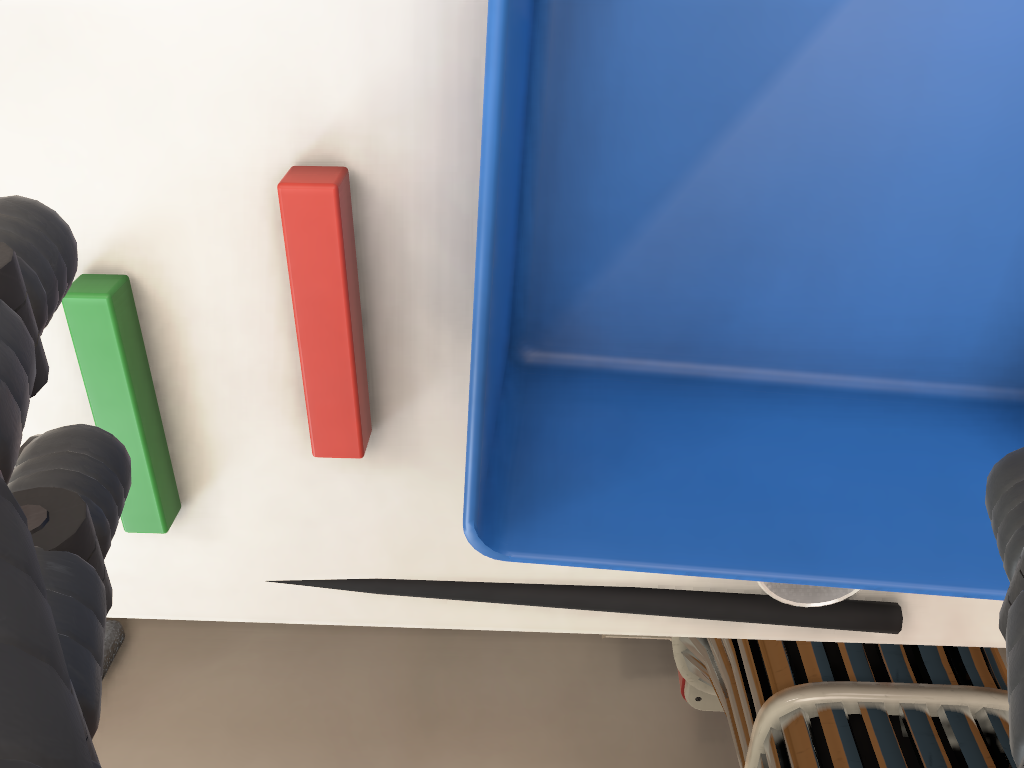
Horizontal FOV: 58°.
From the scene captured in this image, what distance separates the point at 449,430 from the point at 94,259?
174mm

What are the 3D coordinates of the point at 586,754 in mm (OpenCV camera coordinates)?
(105, 522, 1312)

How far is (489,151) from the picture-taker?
0.241 metres

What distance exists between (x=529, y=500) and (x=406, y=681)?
1176 millimetres

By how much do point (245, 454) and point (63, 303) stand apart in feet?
0.362

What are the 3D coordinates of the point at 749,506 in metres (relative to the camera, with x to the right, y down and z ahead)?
(0.086, 0.045, 0.339)

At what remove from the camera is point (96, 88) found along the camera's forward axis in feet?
1.203

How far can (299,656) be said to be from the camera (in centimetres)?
146.5

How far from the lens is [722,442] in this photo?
0.371 metres

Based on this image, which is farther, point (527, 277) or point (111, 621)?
point (111, 621)

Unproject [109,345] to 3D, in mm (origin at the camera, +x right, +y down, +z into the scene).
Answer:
(-173, -17, 401)

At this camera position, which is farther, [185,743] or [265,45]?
[185,743]

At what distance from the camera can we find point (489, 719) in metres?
1.363

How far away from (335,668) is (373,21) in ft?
4.125

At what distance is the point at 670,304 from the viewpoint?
1.297ft

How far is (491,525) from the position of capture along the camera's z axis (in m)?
0.319

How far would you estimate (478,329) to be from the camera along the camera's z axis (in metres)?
0.268

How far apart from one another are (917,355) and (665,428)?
12.0cm

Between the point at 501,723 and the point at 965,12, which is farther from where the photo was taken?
the point at 501,723

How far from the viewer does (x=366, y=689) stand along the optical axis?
140.9cm

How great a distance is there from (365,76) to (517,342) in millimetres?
126

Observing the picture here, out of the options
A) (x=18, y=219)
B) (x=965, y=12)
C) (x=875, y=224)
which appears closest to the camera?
(x=18, y=219)

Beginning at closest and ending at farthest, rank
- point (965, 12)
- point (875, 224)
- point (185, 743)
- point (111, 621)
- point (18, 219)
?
point (18, 219) → point (965, 12) → point (875, 224) → point (185, 743) → point (111, 621)
